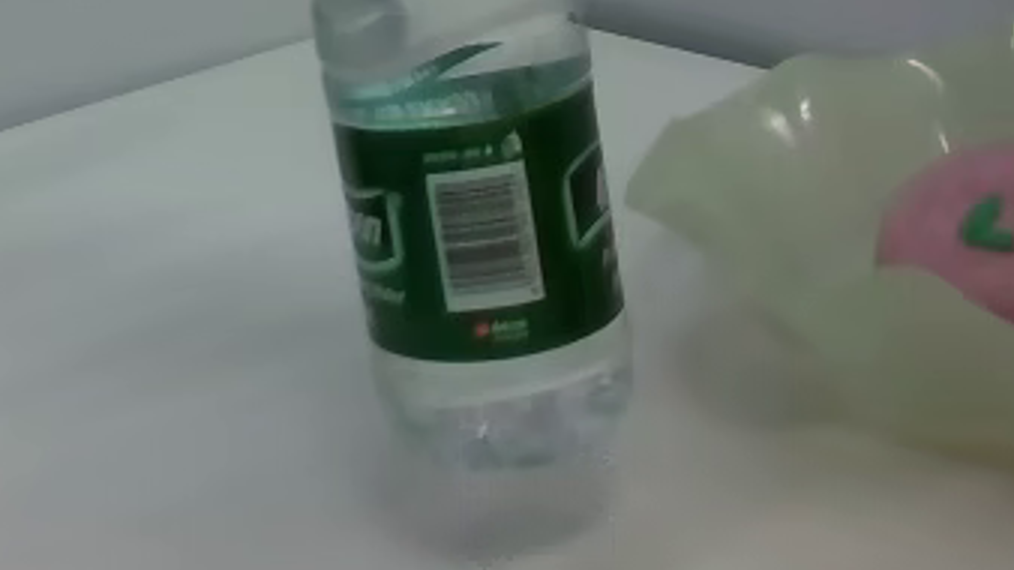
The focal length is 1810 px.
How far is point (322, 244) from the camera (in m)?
0.671
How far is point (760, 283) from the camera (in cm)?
48.9
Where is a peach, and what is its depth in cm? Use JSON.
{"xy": [1012, 226], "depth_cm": 46.4}
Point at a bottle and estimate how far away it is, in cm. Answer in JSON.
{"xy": [466, 196], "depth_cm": 39.8}
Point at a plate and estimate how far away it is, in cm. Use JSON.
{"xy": [784, 220], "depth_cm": 53.4}
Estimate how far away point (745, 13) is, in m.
0.803
